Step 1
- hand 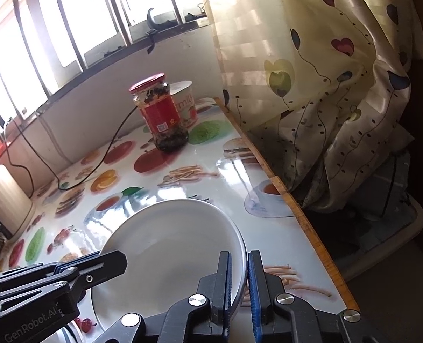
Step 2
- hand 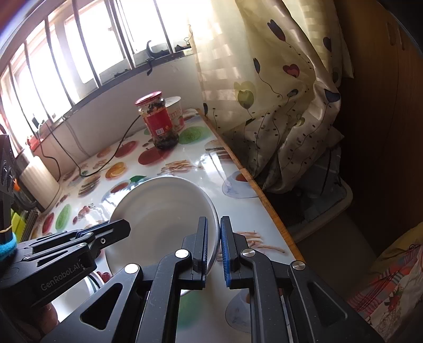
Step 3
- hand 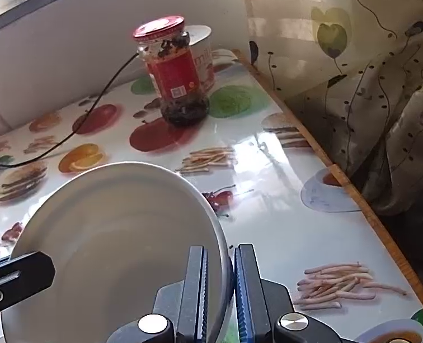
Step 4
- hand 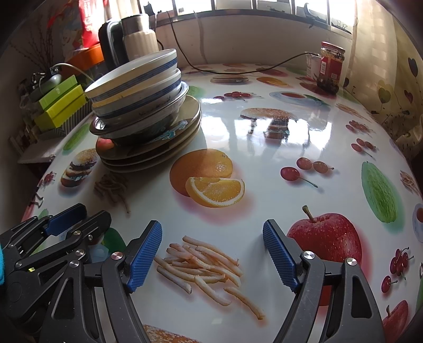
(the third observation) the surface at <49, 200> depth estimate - 16 cm
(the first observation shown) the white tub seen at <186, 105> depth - 43 cm
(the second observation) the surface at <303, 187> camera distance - 50 cm
